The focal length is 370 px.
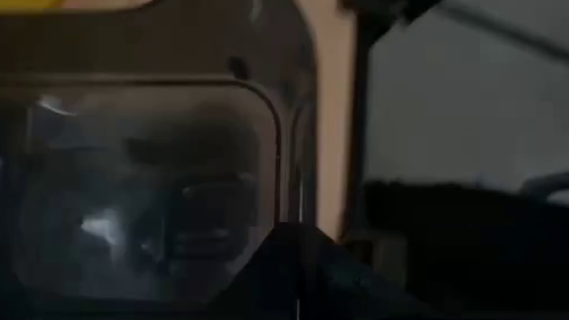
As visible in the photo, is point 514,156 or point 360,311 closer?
point 360,311

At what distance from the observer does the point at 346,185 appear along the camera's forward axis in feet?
1.046

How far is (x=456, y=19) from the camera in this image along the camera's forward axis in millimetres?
1744

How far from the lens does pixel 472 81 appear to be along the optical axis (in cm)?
168.5

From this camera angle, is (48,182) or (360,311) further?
(48,182)

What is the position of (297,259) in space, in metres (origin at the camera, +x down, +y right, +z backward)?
(0.022, 0.003, -0.083)

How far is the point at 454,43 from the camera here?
1702mm

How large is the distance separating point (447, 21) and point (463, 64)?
211mm

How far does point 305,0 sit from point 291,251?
0.998 feet

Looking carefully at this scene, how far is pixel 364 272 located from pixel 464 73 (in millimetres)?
1826

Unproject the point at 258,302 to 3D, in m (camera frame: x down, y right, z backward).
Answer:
(0.024, -0.004, -0.060)

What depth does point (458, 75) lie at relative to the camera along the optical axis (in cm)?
166.2

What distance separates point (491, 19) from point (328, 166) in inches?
74.69

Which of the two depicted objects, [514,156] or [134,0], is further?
[514,156]

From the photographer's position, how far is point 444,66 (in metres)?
1.648

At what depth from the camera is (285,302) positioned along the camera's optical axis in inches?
2.42

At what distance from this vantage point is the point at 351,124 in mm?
331

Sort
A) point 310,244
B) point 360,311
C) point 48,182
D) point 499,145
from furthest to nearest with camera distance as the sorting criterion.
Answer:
point 499,145
point 48,182
point 310,244
point 360,311

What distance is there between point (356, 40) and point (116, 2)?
20.9 centimetres

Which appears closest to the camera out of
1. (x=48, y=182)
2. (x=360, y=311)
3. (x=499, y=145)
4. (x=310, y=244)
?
(x=360, y=311)

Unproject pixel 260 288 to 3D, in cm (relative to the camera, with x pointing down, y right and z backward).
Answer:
(2.3, -0.4, -6.5)

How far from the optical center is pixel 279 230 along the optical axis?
0.321 ft

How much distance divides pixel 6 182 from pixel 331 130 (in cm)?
23.9
